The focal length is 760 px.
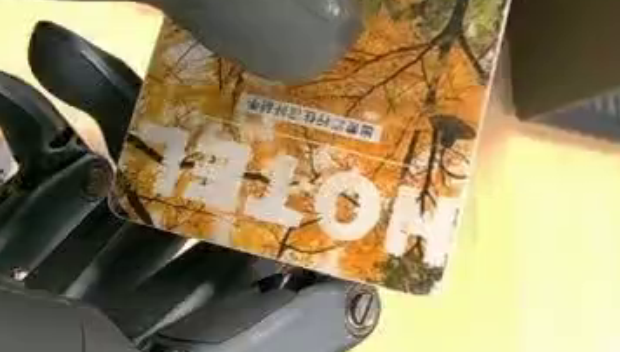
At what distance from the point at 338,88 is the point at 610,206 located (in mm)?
450

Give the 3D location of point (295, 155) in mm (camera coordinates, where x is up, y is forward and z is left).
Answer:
(3, 123, 2)

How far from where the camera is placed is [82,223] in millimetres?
147

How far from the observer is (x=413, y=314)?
35.5 cm

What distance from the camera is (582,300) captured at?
475 mm

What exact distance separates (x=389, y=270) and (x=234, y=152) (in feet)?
0.105

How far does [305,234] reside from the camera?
122mm

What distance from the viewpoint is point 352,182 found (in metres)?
0.121

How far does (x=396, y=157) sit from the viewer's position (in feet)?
0.392

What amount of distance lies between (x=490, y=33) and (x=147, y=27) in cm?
18.8

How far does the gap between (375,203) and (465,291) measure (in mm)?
283

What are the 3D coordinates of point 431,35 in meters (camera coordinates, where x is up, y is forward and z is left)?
(0.022, 0.120, -0.019)

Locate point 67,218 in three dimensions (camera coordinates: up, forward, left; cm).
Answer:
(-0.8, 14.6, 4.7)

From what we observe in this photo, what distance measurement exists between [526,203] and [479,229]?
0.183 ft

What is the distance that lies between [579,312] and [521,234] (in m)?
0.077

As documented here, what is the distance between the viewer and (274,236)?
0.403 feet

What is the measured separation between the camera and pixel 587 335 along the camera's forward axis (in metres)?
0.474

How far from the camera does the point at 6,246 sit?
0.469 feet
